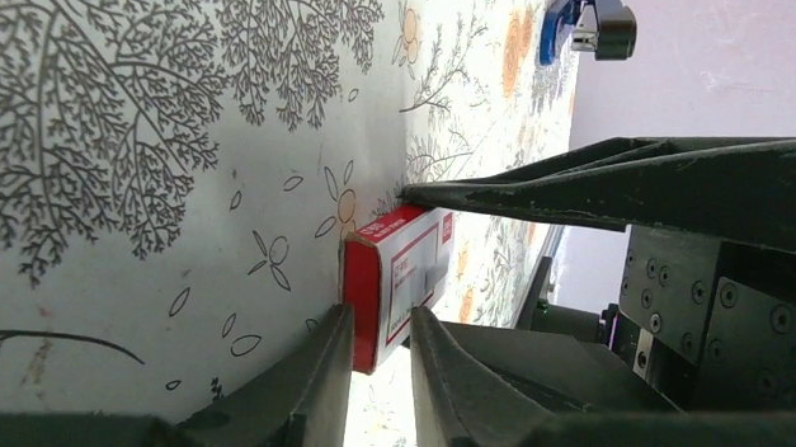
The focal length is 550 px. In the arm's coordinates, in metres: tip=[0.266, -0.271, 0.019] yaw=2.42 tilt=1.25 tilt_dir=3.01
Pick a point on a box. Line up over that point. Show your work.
Box: pixel (396, 253)
Where the gripper would land: (381, 312)
Error right in the picture ≈ 0.011 m
Error up in the picture ≈ 0.013 m
Picture right, in the arm's axes = (cos(yaw), sin(yaw)) = (cos(2.42), sin(2.42)) = (-0.751, 0.661)
Picture up, in the arm's axes = (-sin(yaw), cos(yaw)) = (-0.661, -0.751)
Move = error right × picture right + error up × picture up = 0.011 × (-0.751, 0.661) + 0.013 × (-0.661, -0.751) = (-0.017, -0.002) m
New position = tip + move = (0.266, -0.271) + (-0.017, -0.002) = (0.249, -0.273) m
Length of the move = √((-0.017)² + (-0.002)²) = 0.017 m
Lined up to begin with (within 0.02 m)? 0.017 < 0.02, so yes
